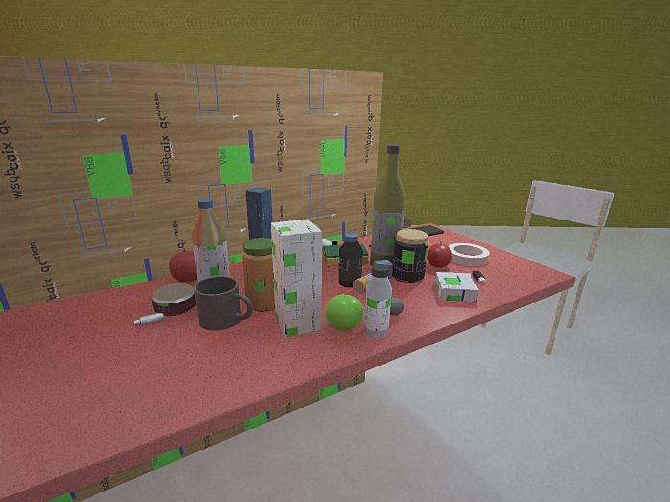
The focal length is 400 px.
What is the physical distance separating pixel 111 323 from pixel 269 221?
1.324 feet

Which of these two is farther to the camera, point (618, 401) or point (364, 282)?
point (618, 401)

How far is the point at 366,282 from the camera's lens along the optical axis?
89.2 cm

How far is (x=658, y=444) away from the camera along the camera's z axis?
1672 millimetres

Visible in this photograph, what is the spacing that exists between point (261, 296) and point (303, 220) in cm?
18.1

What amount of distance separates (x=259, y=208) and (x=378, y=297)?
38.8cm

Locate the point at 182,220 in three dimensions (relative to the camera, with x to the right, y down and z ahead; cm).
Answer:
(-47.7, -9.4, 125.7)

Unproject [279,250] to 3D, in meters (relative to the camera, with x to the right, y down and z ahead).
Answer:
(-0.096, -0.001, 0.689)

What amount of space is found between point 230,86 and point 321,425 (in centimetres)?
137.1

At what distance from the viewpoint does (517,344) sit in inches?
91.61

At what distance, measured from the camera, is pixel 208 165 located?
4.090 feet

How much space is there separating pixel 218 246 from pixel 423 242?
17.70 inches

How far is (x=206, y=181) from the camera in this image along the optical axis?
4.131 ft

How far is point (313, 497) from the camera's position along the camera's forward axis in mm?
1410

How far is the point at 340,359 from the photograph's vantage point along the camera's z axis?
0.676 metres

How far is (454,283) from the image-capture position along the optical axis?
88.7cm

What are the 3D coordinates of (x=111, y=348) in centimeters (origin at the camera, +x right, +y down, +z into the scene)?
(-38.9, 17.0, 68.9)

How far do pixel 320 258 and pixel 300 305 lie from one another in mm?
96

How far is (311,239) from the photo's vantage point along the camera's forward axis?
68.2cm
